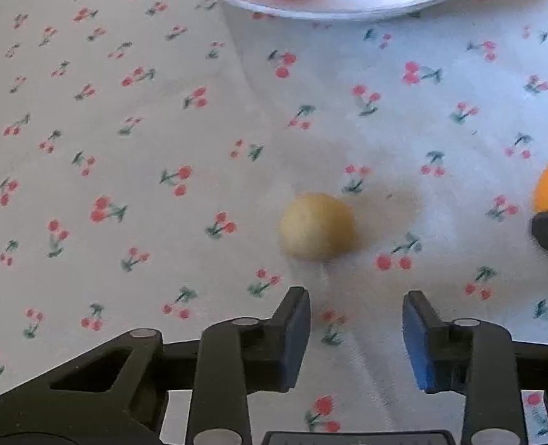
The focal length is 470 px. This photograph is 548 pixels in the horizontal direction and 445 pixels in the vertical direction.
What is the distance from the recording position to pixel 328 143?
7.97 inches

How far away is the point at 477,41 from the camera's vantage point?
207 millimetres

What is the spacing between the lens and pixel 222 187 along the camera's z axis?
0.204 m

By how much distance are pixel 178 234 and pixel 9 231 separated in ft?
0.322

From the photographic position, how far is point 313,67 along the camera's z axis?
21.9 cm

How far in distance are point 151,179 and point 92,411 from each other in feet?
0.501

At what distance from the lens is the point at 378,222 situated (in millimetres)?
185

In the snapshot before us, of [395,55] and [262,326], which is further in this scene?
[395,55]

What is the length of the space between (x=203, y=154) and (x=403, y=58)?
4.14 inches

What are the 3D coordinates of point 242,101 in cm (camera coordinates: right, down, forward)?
(-1.6, -5.7, 21.9)

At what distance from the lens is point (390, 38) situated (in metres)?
0.218

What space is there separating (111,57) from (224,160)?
0.106m

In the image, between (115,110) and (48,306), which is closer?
(48,306)

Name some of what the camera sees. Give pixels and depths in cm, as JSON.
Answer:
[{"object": "small tan fruit", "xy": [316, 235], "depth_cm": 17.2}, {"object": "cherry-print tablecloth", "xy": [108, 119], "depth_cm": 23.0}]

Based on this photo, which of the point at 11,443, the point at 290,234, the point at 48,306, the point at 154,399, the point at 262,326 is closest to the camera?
the point at 11,443

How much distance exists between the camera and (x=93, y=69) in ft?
0.816

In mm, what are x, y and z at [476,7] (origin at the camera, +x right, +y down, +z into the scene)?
(104, -115, 215)

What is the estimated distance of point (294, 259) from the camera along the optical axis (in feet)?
0.612
